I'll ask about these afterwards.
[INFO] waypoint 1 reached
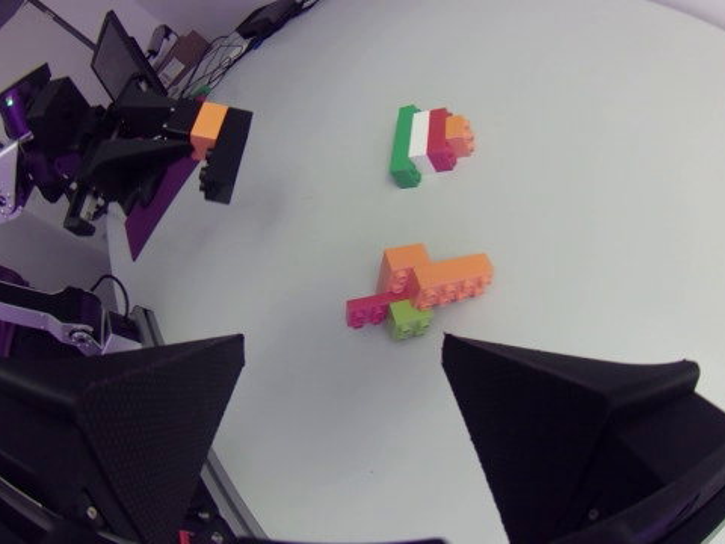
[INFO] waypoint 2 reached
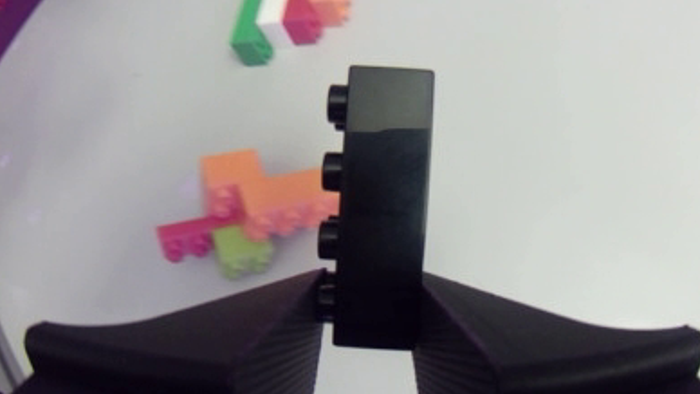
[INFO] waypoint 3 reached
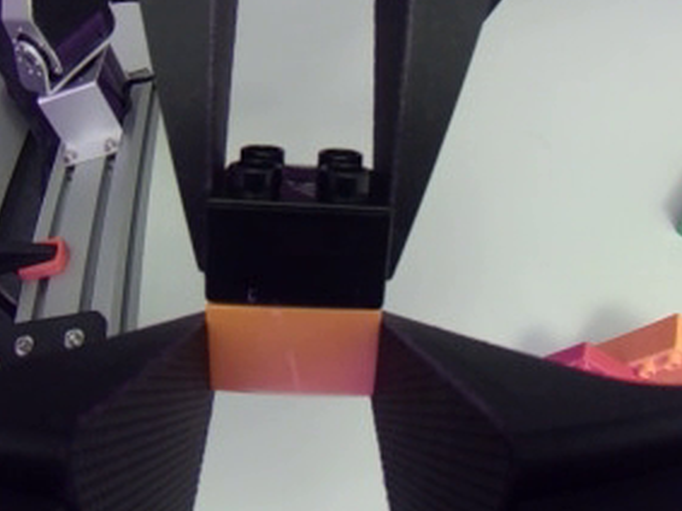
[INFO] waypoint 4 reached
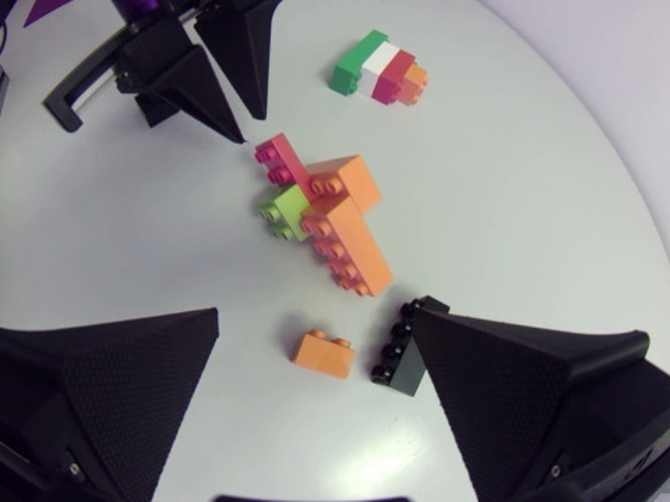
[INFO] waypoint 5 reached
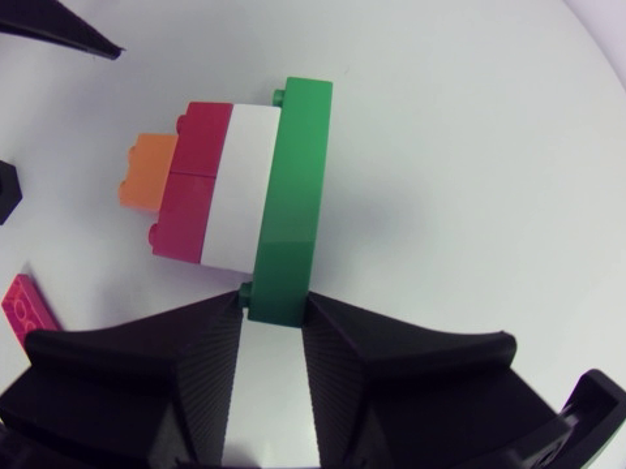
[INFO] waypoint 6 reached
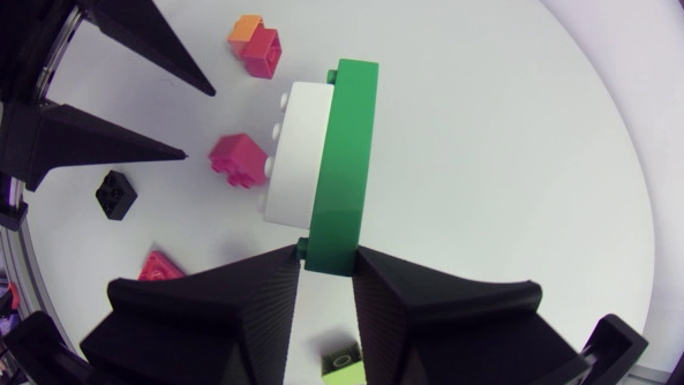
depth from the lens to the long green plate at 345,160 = 4.7 in
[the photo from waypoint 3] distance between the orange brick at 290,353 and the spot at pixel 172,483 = 1.3 in
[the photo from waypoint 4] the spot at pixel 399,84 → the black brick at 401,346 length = 8.9 in
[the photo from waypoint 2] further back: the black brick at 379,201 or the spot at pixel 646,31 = The spot at pixel 646,31
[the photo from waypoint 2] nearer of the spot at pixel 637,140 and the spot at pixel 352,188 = The spot at pixel 352,188
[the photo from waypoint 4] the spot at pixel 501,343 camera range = 2.5 in
